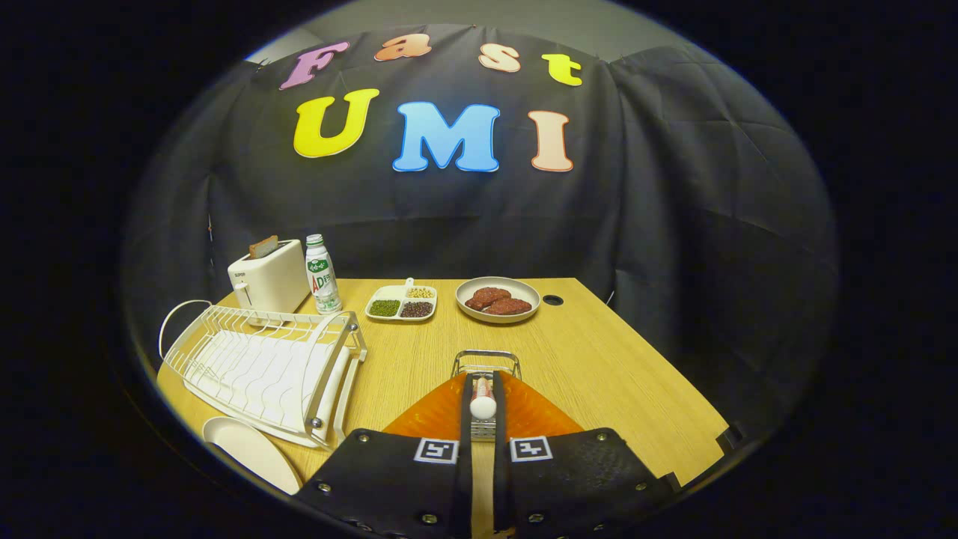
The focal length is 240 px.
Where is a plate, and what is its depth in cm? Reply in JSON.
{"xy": [524, 293], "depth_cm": 60.6}
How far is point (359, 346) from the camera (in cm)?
37.3
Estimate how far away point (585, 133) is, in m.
0.738
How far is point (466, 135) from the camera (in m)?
0.675
